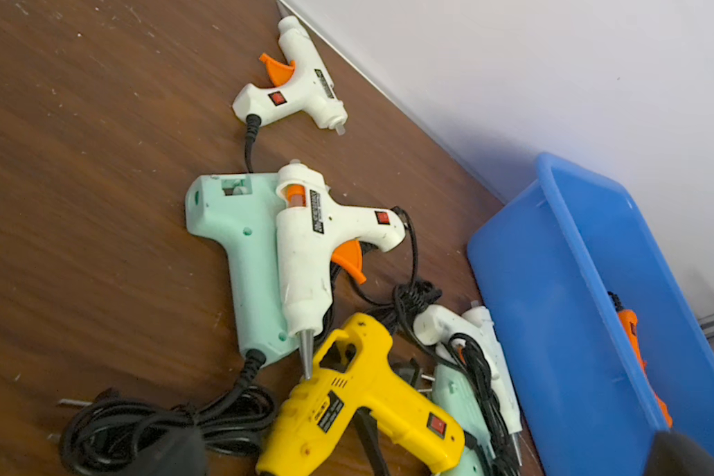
[request] What depth does the camera see the orange trigger at pixel (279, 70) at (centimeters)? Say it as you would aloud.
[reply] forty centimetres
[request] lateral delta fingertips to the yellow glue gun
Use centimeters. Say it as you would aloud.
[reply] four centimetres left
[request] How much left-right adjustment before the fingers are lined up with the orange trigger at pixel (279, 70) (centimeters)? Say it as you would aloud.
[reply] twelve centimetres left
[request] I need the approach-axis distance from the fingertips to the yellow glue gun. Use centimeters. Say it as you would aloud.
[reply] thirteen centimetres
